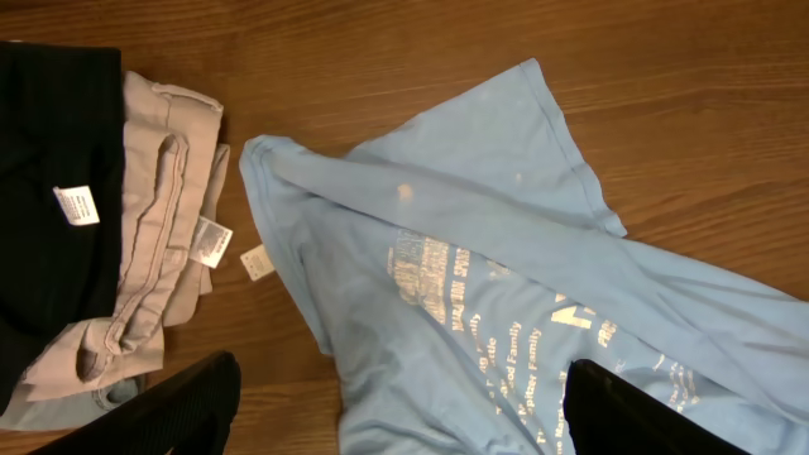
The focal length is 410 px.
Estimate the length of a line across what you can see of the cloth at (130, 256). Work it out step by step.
Physical size ~ 24.7 cm
Edges: (86, 389), (187, 90)
Apparent size = sqrt((187 - 86)**2 + (389 - 90)**2) = 316 px
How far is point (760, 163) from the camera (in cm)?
41.5
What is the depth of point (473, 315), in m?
0.39
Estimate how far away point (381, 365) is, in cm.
38.2
